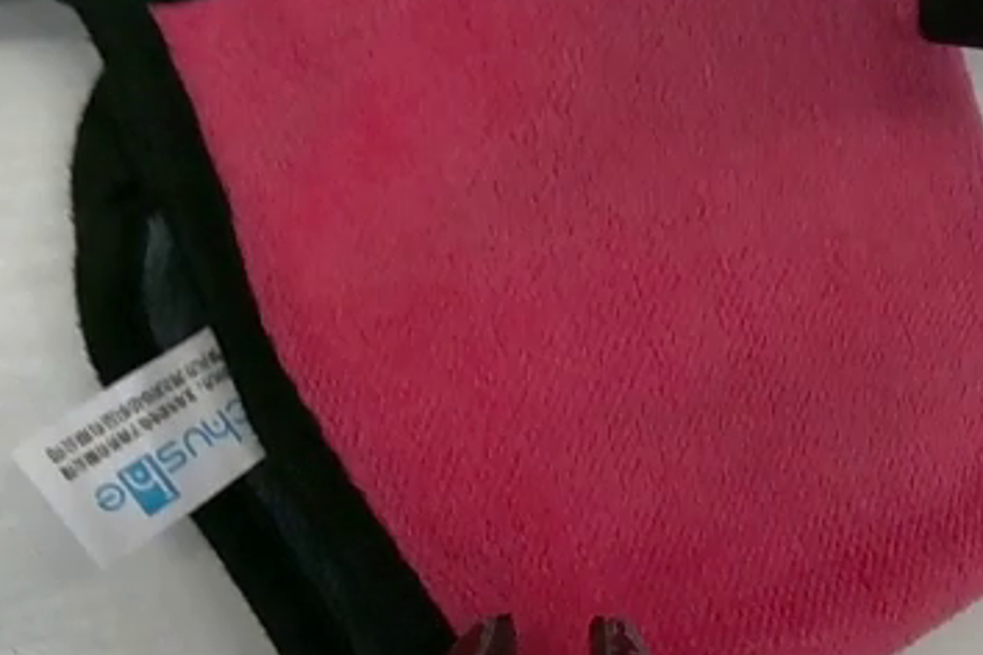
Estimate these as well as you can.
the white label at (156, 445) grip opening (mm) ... 21
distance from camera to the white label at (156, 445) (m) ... 0.159
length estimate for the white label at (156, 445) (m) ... 0.030
